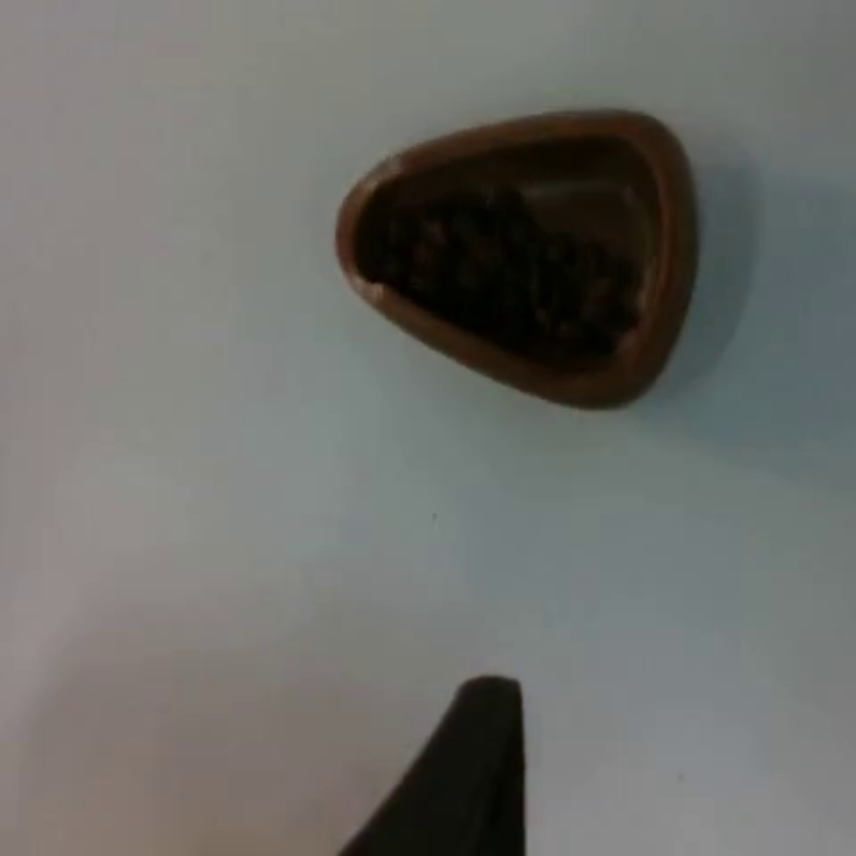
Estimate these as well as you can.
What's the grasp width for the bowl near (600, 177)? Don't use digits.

Four inches

